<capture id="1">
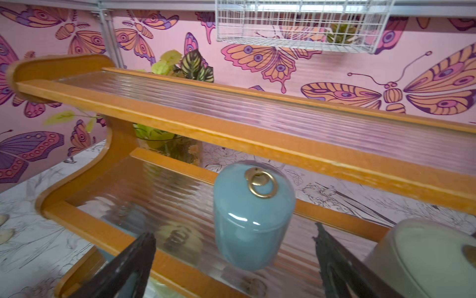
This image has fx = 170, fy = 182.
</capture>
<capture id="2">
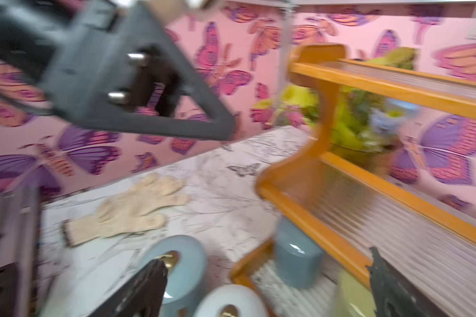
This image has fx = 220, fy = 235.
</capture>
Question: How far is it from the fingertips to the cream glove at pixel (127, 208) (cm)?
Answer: 43.7 cm

